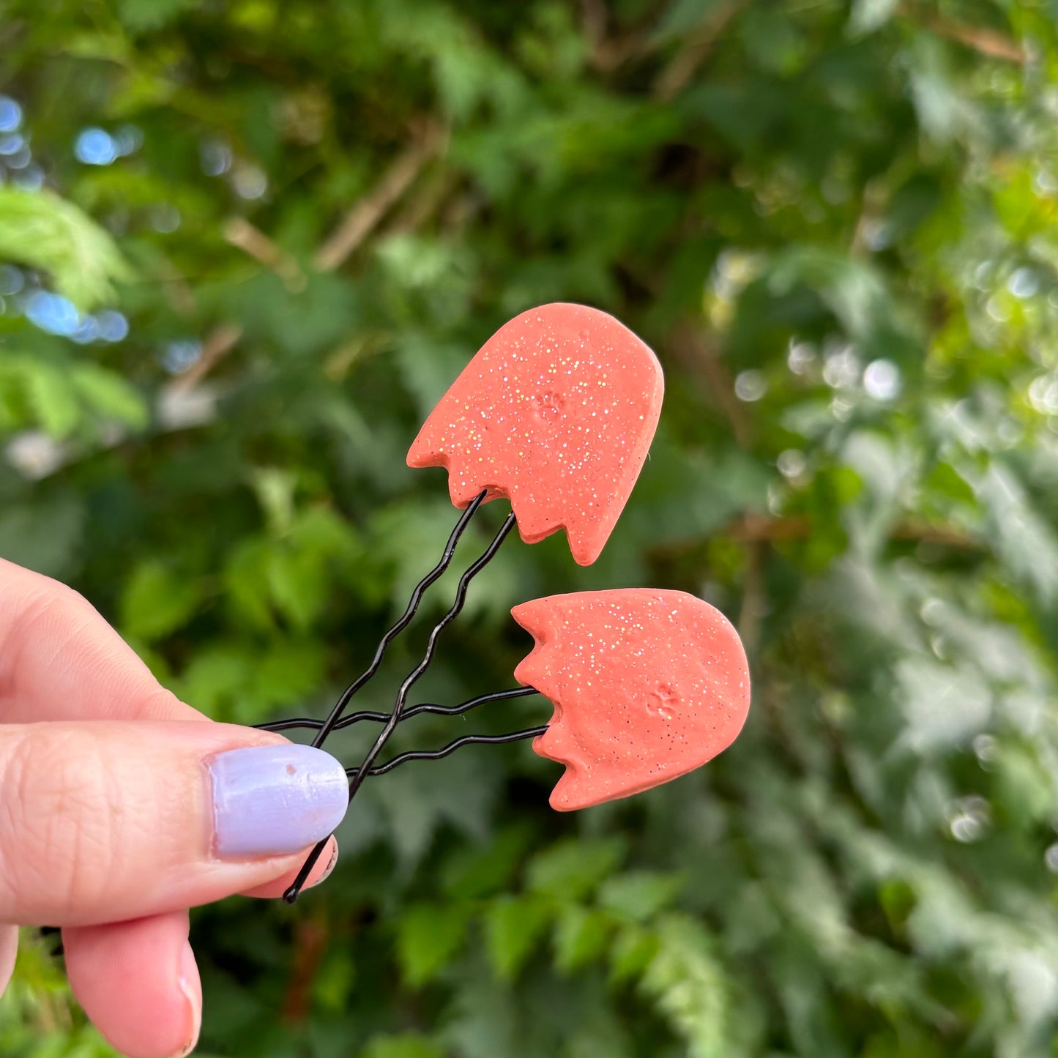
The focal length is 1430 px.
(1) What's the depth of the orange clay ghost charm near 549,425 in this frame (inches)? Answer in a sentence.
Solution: The orange clay ghost charm near 549,425 is at a depth of 5.7 inches.
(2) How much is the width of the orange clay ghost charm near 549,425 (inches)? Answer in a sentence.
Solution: For the orange clay ghost charm near 549,425, the width is 0.8 inches.
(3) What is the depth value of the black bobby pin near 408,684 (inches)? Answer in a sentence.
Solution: The black bobby pin near 408,684 has a depth from the camera of 5.7 inches.
